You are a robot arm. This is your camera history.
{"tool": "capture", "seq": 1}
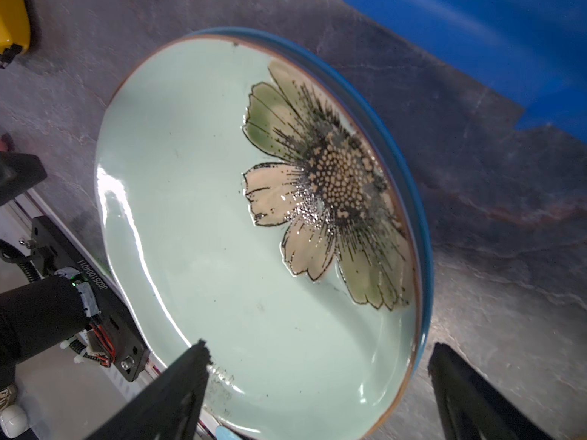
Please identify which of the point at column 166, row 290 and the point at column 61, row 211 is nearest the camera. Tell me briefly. Should be the point at column 166, row 290.
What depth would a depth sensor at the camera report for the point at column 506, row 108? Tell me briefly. Looks like 0.096 m.
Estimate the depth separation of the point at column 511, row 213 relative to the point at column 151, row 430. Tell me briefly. 0.033 m behind.
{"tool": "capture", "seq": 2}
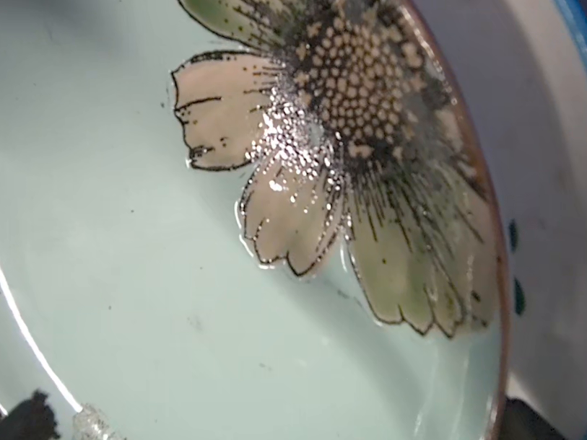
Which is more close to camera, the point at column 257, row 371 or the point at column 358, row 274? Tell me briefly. Closer: the point at column 358, row 274
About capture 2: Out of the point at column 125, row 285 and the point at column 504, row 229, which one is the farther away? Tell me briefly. Farther: the point at column 125, row 285
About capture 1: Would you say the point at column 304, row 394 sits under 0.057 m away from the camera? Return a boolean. False
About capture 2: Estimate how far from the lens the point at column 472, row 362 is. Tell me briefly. 0.094 m.
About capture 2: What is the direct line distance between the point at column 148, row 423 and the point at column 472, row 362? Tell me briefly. Just about 0.106 m.
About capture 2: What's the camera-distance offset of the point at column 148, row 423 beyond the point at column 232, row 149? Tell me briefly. Just about 0.034 m.
